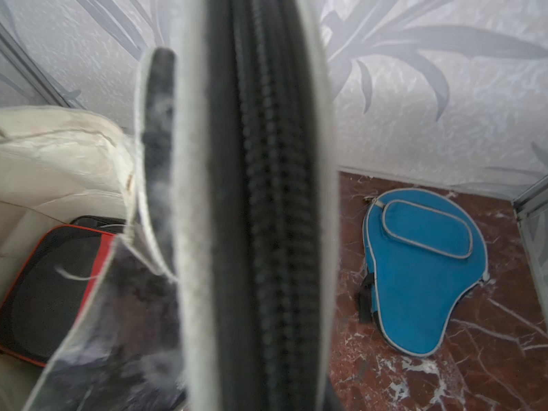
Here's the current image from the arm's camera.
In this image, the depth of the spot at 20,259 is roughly 336 mm.
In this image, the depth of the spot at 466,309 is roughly 384 mm.
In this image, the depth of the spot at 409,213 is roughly 432 mm.
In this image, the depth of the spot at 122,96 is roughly 591 mm.
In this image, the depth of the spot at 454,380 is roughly 339 mm.
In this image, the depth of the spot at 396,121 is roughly 453 mm.
